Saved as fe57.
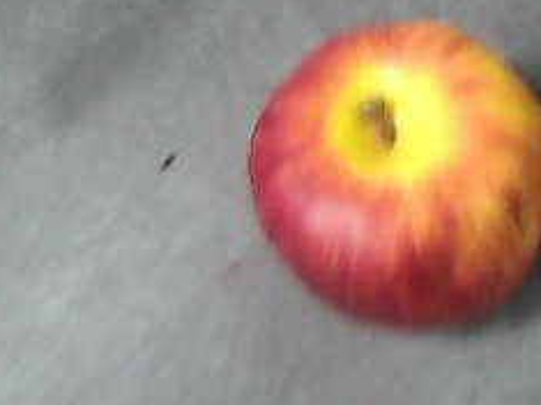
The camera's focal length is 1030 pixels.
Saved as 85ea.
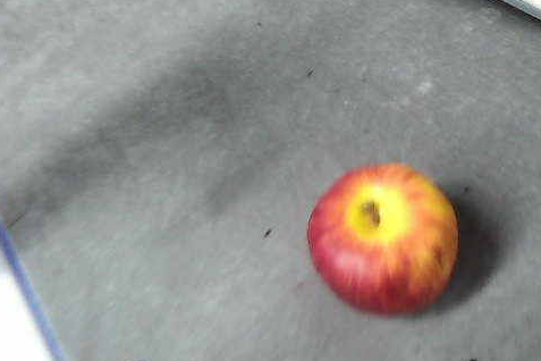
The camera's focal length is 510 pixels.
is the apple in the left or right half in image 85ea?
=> right
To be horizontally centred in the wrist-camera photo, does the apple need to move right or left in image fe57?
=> left
